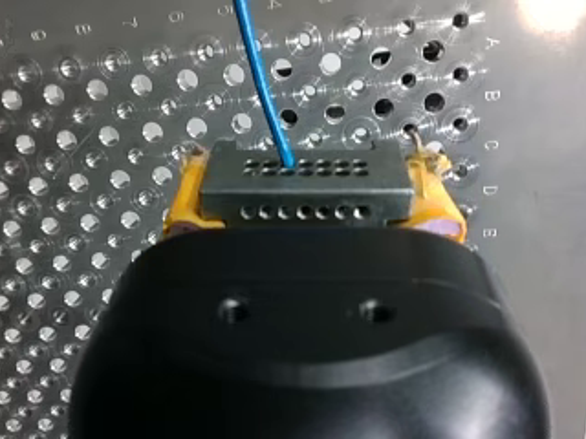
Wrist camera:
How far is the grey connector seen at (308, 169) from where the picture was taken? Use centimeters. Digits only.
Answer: 13.2
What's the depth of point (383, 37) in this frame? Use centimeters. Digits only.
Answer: 22.2
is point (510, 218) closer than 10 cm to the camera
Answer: No.
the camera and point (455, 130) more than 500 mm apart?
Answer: No.
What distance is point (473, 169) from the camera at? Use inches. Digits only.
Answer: 9.5
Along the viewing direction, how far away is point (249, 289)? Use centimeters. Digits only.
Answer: 8.2
